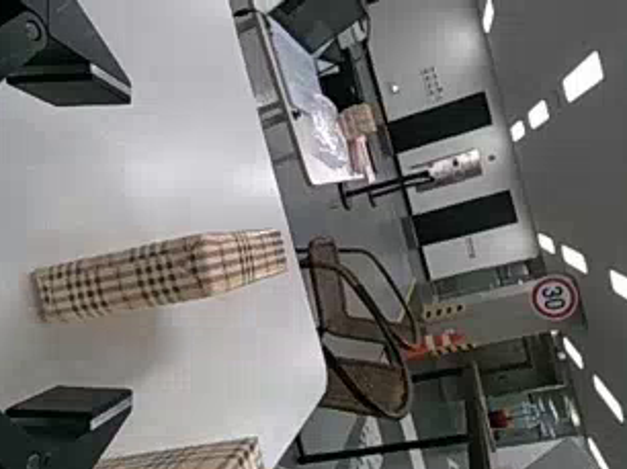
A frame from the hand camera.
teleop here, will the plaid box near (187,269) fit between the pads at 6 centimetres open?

Yes.

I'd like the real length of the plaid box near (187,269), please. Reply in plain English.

In the real world, the longest dimension of the plaid box near (187,269) is about 13.9 centimetres.

